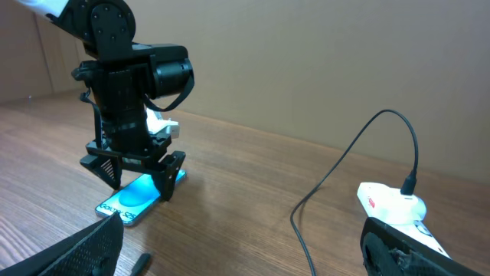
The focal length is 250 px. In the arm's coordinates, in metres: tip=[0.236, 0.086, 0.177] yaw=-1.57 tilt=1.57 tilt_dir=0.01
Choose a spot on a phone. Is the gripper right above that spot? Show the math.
Phone: pixel (132, 202)
Spot straight below the gripper: below the picture
Error right in the picture ~ -0.157 m
Error up in the picture ~ 0.225 m
Picture right, in the arm's axes = (cos(yaw), sin(yaw)) = (cos(-1.57), sin(-1.57)) = (0.001, -1.000)
Picture up, in the arm's axes = (-sin(yaw), cos(yaw)) = (1.000, 0.001)
Move = error right * picture right + error up * picture up = -0.157 * (0.001, -1.000) + 0.225 * (1.000, 0.001) = (0.225, 0.157) m
New position = tip + move = (0.236, 0.086) + (0.225, 0.157) = (0.461, 0.243) m
Distance to move = sqrt(0.225**2 + 0.157**2) = 0.274 m
Lined up (within 0.02 m)? 0.274 >= 0.02, so no
